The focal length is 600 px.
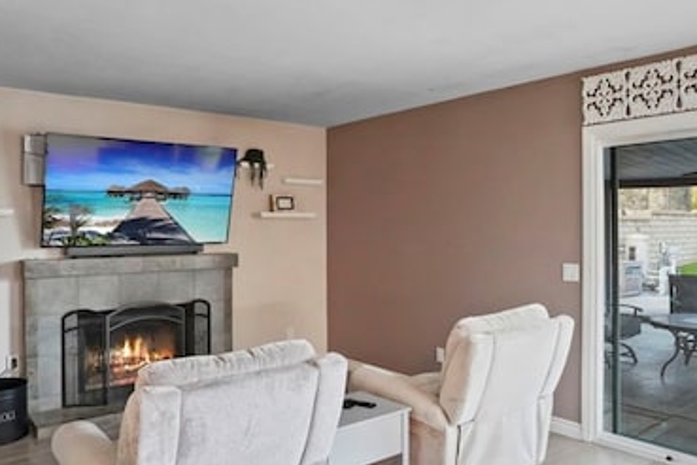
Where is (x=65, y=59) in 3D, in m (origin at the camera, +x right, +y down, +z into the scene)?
(-1.74, -1.07, 3.88)

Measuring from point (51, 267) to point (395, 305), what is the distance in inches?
110

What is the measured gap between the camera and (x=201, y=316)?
5.42 metres

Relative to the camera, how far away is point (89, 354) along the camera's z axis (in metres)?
4.93

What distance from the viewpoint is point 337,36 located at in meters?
3.35

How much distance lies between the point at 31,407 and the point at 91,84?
2.39m

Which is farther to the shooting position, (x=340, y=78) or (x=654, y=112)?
(x=340, y=78)

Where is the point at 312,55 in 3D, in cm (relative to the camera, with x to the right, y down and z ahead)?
(-21, -108, 372)

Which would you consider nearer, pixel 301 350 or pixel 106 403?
pixel 301 350

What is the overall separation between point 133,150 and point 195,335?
5.49ft

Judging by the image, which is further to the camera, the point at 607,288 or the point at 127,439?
the point at 607,288

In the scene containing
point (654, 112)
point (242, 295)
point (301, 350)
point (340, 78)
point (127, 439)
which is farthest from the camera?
point (242, 295)

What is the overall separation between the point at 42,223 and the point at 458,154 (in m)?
3.22

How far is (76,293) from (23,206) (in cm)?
76

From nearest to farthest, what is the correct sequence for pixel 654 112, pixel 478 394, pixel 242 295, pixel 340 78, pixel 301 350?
1. pixel 301 350
2. pixel 478 394
3. pixel 654 112
4. pixel 340 78
5. pixel 242 295

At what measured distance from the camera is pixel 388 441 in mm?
2852

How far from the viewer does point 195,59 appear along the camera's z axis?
12.7 ft

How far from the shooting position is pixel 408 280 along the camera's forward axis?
17.5ft

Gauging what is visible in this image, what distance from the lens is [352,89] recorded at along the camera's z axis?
4.59 m

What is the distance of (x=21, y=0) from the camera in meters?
2.91

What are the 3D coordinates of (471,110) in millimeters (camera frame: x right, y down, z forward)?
(984, -968, 4715)

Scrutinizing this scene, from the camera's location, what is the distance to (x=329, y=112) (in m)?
5.46

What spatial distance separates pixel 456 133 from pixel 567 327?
2.13 metres
